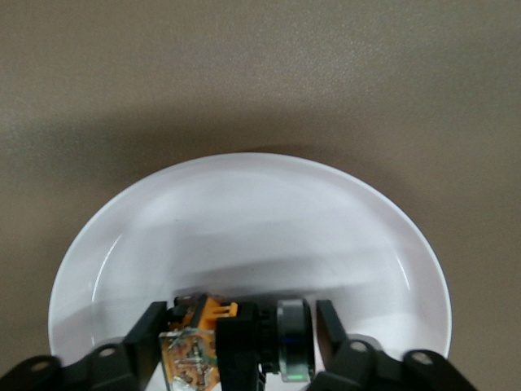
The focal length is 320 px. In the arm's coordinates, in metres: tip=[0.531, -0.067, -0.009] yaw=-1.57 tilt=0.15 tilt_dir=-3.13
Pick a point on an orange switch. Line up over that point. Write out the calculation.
Orange switch: pixel (212, 335)
Where the gripper would land: (241, 311)
Gap right in the picture ≈ -0.011 m
Gap up in the picture ≈ 0.006 m (measured parallel to the ground, though from here the point appears below the landing spot)
Picture right, in the arm's axes = (cos(yaw), sin(yaw)) = (cos(-1.57), sin(-1.57)) = (0.001, -1.000)
Picture up, in the arm's axes = (-sin(yaw), cos(yaw)) = (1.000, 0.001)
Move = gap right × picture right + gap up × picture up = -0.011 × (0.001, -1.000) + 0.006 × (1.000, 0.001) = (0.006, 0.011) m
Target = tip + move = (0.531, -0.067) + (0.006, 0.011) = (0.537, -0.056) m
Length of the move = √(0.006² + 0.011²) = 0.013 m
Lined up to begin with (within 0.02 m)? 0.013 < 0.02, so yes
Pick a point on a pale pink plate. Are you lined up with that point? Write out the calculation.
Pale pink plate: pixel (245, 219)
Where the gripper would land: (241, 311)
Gap right in the picture ≈ 0.004 m
Gap up in the picture ≈ 0.052 m
Picture right, in the arm's axes = (cos(yaw), sin(yaw)) = (cos(-1.57), sin(-1.57)) = (0.001, -1.000)
Picture up, in the arm's axes = (-sin(yaw), cos(yaw)) = (1.000, 0.001)
Move = gap right × picture right + gap up × picture up = 0.004 × (0.001, -1.000) + 0.052 × (1.000, 0.001) = (0.052, -0.004) m
Target = tip + move = (0.531, -0.067) + (0.052, -0.004) = (0.583, -0.071) m
Length of the move = √(0.052² + (-0.004)²) = 0.052 m
Lined up (within 0.02 m)? 0.052 ≥ 0.02, so no
